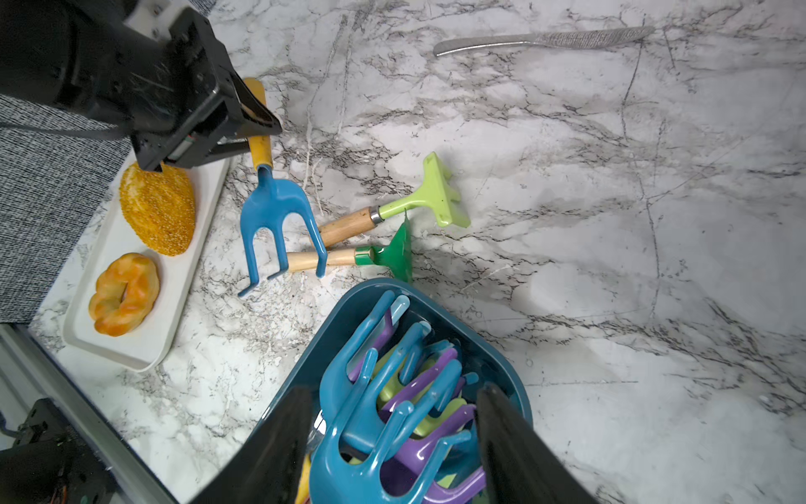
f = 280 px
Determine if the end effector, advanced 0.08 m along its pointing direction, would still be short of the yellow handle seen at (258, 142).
Yes.
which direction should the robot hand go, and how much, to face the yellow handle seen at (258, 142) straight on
Left 0.112 m, then up 0.054 m.
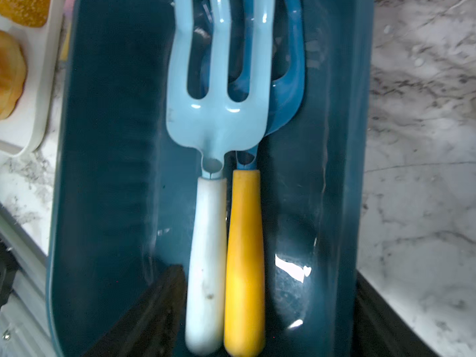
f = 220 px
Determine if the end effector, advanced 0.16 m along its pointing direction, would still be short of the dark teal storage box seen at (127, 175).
No.
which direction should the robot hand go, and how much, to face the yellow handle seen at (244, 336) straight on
Left 0.008 m, then down 0.034 m.
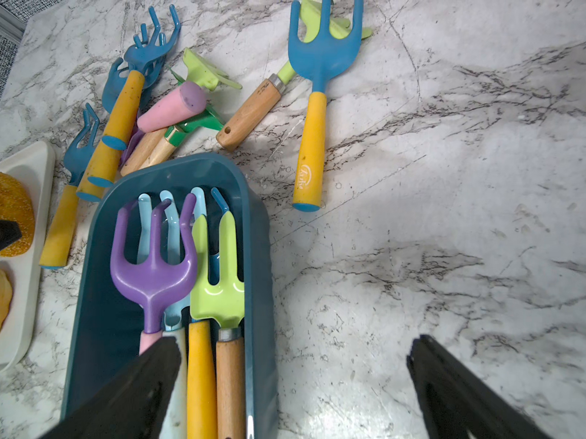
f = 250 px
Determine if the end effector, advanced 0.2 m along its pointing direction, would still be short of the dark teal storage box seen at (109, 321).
No.
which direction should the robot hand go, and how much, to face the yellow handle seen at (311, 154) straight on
Right 0.014 m, then up 0.034 m.
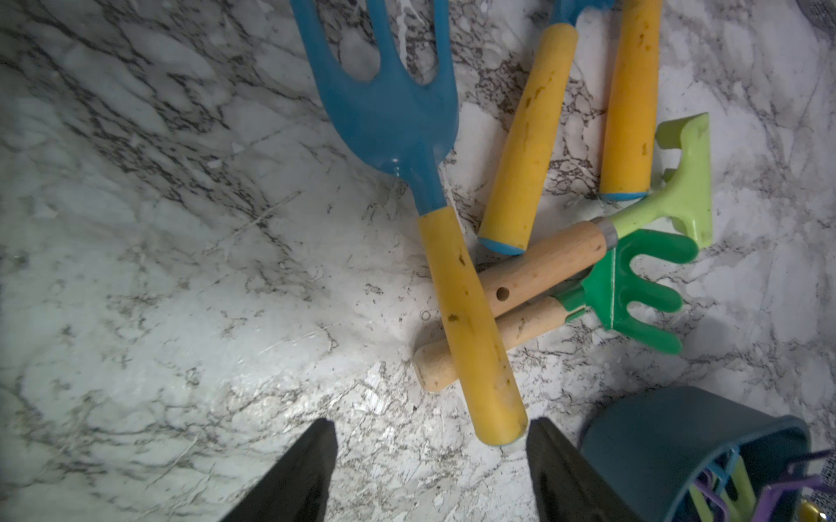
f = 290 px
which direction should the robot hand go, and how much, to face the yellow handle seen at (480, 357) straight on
Right 0.022 m, then up 0.001 m.
